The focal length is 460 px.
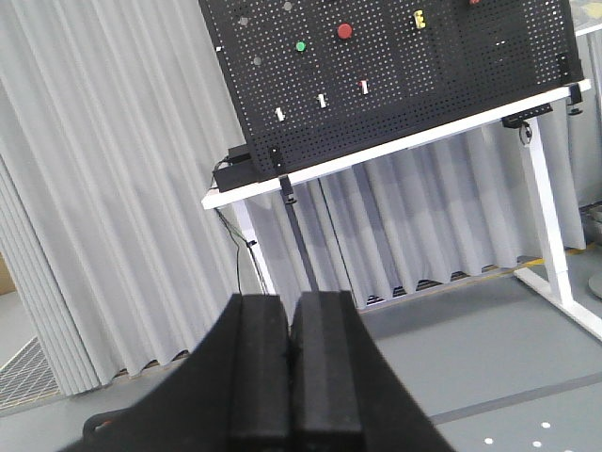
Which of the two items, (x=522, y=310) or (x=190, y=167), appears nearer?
(x=522, y=310)

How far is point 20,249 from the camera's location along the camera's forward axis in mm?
2072

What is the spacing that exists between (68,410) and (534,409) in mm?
1934

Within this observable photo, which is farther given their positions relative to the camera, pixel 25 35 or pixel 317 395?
pixel 25 35

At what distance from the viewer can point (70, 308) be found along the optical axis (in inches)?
84.44

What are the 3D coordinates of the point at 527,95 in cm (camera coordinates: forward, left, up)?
(134.9, -67.8, 31.6)

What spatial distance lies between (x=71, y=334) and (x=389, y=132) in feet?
5.700

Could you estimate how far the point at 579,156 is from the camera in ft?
7.303

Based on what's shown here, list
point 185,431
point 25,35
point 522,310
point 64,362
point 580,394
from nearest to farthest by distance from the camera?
1. point 185,431
2. point 580,394
3. point 522,310
4. point 25,35
5. point 64,362

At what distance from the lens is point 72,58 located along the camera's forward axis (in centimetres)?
198.1

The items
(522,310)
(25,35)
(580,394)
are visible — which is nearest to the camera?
(580,394)

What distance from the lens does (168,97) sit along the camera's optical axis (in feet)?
6.517

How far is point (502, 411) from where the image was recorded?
4.476 ft

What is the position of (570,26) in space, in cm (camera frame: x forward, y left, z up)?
(131.3, -78.2, 50.1)

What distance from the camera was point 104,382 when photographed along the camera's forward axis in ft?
7.248

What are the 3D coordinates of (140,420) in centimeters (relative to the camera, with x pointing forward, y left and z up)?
(7.0, 2.3, -3.2)

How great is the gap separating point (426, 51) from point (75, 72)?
1476mm

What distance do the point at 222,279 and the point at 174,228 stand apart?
0.332 metres

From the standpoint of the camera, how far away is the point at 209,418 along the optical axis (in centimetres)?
7.1

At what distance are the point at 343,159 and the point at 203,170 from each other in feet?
3.002

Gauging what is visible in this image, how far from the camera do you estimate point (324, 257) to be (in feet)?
7.079

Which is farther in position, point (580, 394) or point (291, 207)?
point (291, 207)

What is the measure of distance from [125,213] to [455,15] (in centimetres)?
160.5
